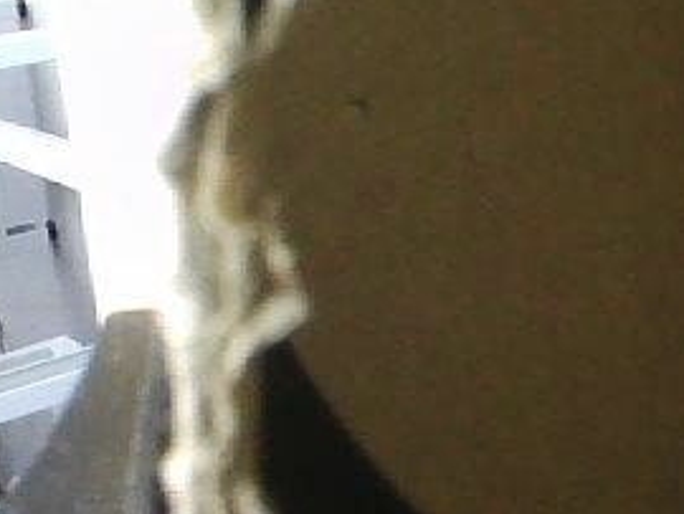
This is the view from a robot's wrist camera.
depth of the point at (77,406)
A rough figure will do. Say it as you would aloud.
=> Ten centimetres.
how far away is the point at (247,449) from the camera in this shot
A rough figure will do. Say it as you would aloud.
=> Nine centimetres.
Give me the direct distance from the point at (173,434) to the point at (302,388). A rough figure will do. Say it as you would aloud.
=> One centimetre.
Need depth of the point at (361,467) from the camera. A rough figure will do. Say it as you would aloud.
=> Nine centimetres.
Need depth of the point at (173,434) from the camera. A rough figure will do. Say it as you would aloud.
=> Nine centimetres.
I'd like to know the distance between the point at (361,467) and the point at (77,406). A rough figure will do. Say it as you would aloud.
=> Two centimetres.
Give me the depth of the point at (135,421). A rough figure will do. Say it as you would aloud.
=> Nine centimetres.
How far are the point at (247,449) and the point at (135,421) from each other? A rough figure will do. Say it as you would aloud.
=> One centimetre.
